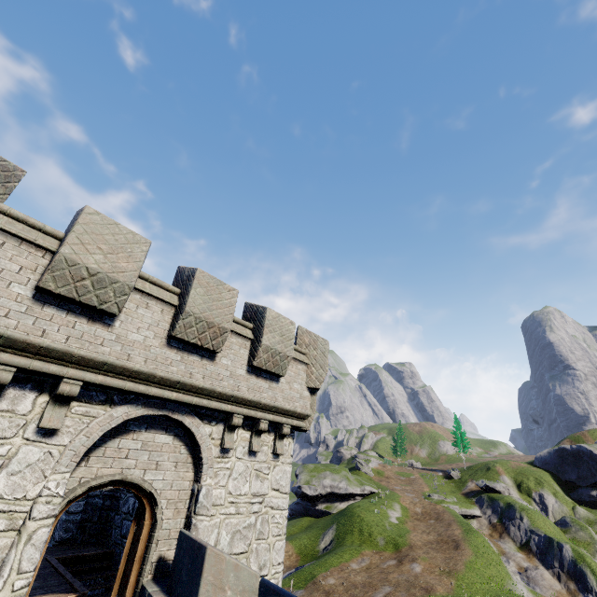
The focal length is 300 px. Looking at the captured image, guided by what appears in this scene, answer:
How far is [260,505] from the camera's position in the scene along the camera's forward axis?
8.39m

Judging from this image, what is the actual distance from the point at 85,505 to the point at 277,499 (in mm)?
8400

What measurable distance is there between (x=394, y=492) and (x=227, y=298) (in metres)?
53.7

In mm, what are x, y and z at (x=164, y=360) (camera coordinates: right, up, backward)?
(-3051, -1414, -6805)

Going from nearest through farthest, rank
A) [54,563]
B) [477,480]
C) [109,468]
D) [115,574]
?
1. [109,468]
2. [54,563]
3. [115,574]
4. [477,480]

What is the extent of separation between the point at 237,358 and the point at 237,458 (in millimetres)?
2703

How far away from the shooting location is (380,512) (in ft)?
131

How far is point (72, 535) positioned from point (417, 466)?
7258cm

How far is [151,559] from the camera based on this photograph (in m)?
6.25

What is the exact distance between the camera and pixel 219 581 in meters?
5.25

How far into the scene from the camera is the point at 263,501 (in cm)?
849

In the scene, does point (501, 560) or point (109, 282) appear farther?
point (501, 560)

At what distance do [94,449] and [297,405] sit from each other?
5.56 metres

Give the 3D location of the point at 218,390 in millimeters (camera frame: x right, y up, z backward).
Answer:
(-2037, -2347, -7625)

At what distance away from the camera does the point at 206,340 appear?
7395 mm

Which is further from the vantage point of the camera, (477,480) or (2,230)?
(477,480)

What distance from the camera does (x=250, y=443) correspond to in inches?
337

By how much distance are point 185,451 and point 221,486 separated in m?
1.34

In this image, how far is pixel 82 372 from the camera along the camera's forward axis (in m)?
5.63

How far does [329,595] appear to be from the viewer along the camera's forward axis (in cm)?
2597

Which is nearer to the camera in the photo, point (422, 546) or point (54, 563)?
point (54, 563)

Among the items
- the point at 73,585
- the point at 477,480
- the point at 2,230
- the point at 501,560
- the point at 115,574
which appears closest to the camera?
the point at 2,230

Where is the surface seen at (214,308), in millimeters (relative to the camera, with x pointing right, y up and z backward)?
(-2142, -249, -7574)
